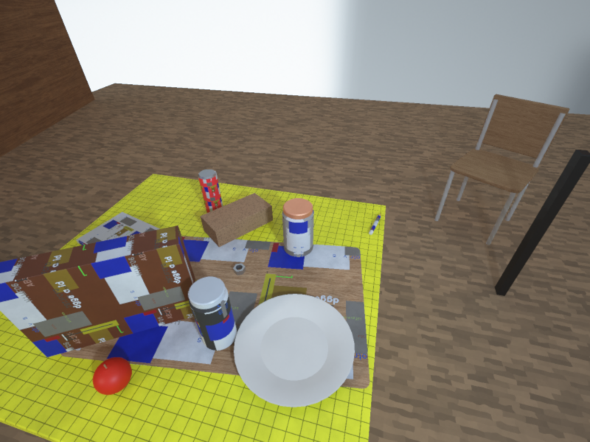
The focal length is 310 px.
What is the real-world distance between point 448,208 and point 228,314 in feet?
7.848

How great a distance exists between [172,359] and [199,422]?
132 mm

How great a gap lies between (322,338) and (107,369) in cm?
38.7

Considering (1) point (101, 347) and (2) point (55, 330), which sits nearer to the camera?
(2) point (55, 330)

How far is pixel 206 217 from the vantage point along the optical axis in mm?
858

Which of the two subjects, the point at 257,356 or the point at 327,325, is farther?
the point at 327,325

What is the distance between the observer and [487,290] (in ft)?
6.118

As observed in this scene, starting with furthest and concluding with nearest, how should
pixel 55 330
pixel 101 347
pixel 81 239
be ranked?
pixel 81 239 → pixel 101 347 → pixel 55 330

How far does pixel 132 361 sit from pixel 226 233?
358mm

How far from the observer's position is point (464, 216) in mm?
2432

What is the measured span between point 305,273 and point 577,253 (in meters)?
2.301

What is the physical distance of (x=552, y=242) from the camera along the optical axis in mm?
2182

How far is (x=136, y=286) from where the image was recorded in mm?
575

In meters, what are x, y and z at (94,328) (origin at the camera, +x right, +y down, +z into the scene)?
(-0.386, 0.207, 0.601)

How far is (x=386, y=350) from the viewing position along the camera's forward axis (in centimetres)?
158.1

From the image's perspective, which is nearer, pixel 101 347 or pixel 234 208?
pixel 101 347

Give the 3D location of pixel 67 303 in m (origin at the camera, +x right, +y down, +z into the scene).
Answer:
(-0.399, 0.144, 0.546)

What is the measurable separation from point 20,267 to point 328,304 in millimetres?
556

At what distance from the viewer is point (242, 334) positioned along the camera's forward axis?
0.620 m

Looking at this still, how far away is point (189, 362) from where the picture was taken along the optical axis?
1.949ft

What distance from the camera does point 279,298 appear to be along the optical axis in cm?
68.6

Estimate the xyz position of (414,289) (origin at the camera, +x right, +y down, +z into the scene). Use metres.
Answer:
(0.718, 0.415, 1.878)

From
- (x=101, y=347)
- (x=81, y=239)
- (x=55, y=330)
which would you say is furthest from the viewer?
(x=81, y=239)
